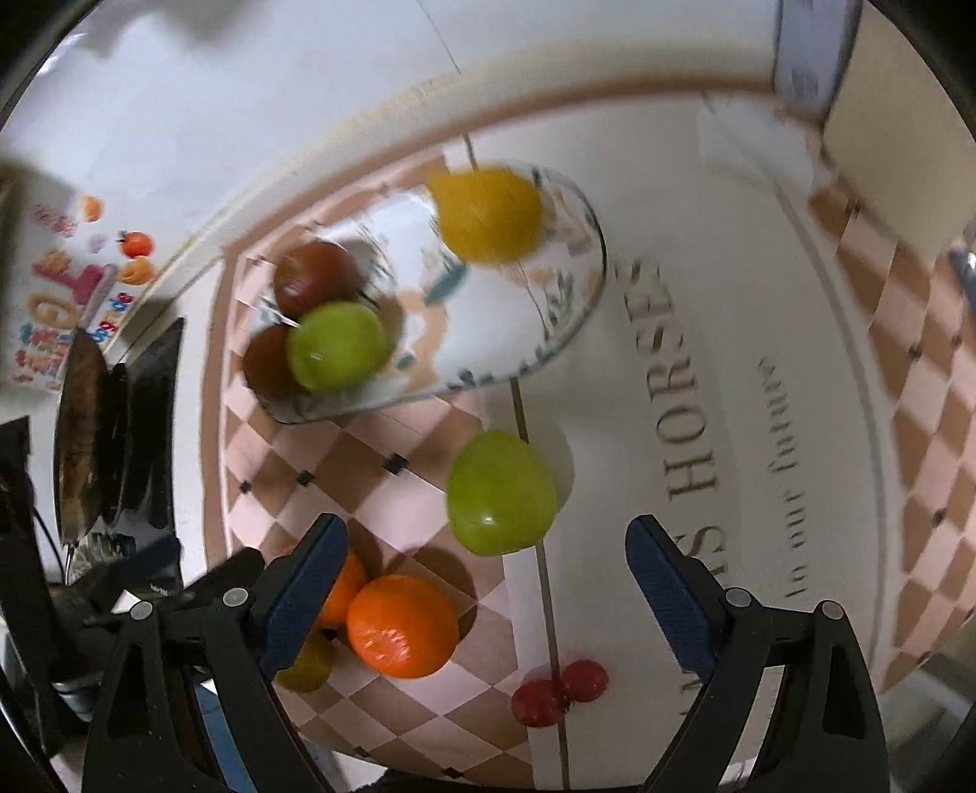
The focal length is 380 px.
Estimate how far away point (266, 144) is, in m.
0.26
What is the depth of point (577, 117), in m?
0.24
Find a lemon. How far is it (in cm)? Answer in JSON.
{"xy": [489, 213], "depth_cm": 17.6}
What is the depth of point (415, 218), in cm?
24.7
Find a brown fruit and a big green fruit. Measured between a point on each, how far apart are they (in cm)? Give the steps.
Brown fruit: pixel (316, 274), depth ≈ 21.4 cm
Big green fruit: pixel (503, 507), depth ≈ 15.8 cm
Gap across the image ≈ 17.4 cm
Depth gap = 21.4 − 15.8 = 5.6 cm
Distance = √(gap across the image² + depth gap²) = √(17.4² + 5.6²) = 18.3 cm
